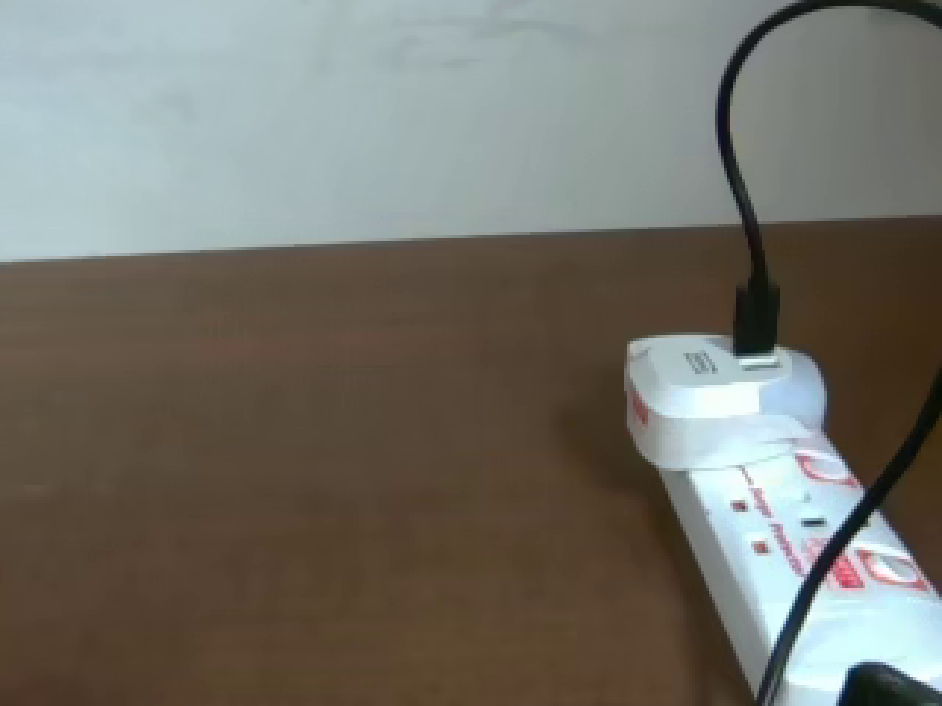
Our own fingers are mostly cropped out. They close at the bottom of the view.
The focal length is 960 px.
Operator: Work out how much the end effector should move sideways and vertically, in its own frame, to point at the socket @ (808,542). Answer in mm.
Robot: Right by 144mm, then down by 122mm
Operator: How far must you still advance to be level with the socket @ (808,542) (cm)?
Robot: 19.6cm
